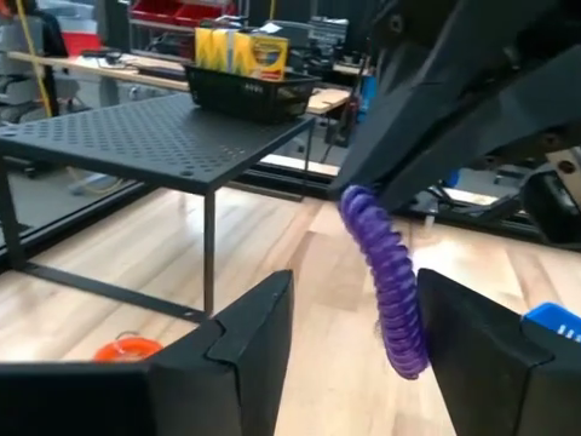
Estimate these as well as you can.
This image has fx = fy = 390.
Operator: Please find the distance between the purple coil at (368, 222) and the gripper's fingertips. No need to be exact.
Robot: Around 2 centimeters, I'd say.
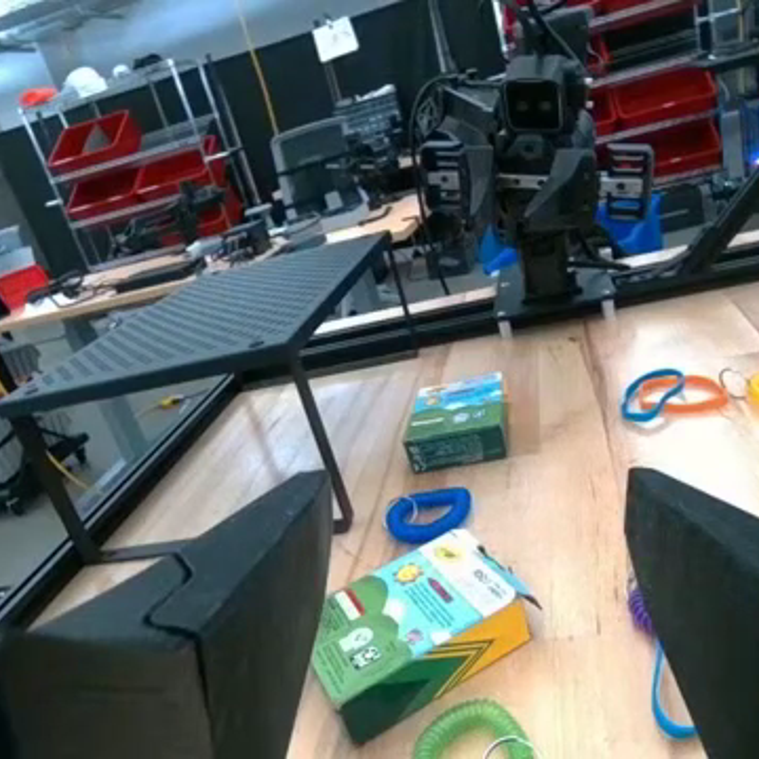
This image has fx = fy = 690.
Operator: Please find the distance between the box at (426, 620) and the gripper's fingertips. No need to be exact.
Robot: Around 23 centimeters, I'd say.
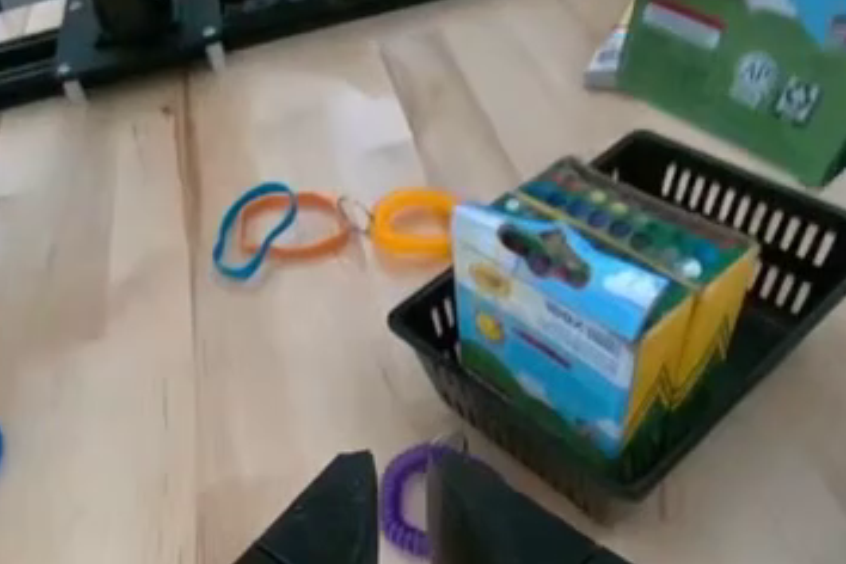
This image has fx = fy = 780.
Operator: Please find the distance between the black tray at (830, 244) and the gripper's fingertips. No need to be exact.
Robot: Around 26 centimeters, I'd say.
